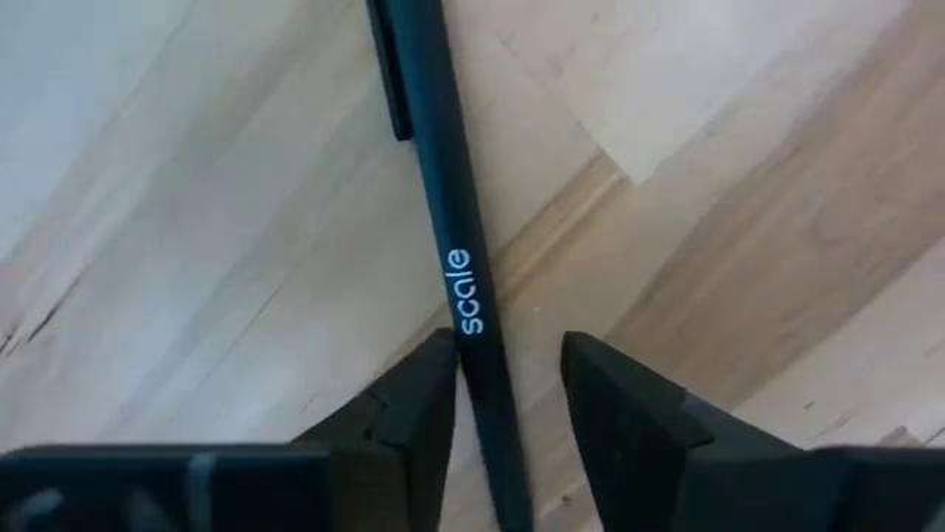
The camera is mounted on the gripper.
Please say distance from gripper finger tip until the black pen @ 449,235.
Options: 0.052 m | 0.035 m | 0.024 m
0.035 m

